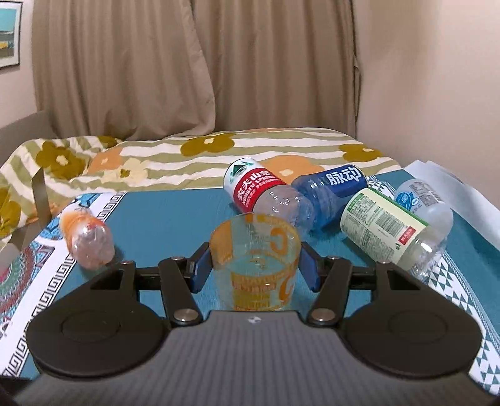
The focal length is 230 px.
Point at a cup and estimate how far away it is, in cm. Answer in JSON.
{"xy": [245, 275], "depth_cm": 10.9}
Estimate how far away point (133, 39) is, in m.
1.027
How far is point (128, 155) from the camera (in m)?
1.058
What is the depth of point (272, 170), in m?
0.846
